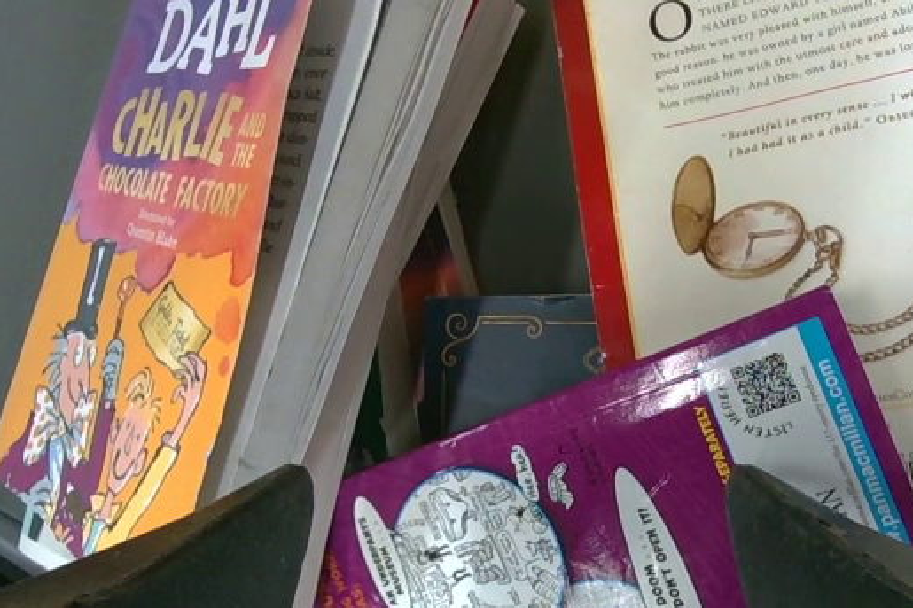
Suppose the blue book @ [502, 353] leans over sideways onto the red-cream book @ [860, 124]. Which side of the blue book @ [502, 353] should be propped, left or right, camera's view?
right
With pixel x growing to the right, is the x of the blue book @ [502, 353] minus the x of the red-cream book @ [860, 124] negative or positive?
negative
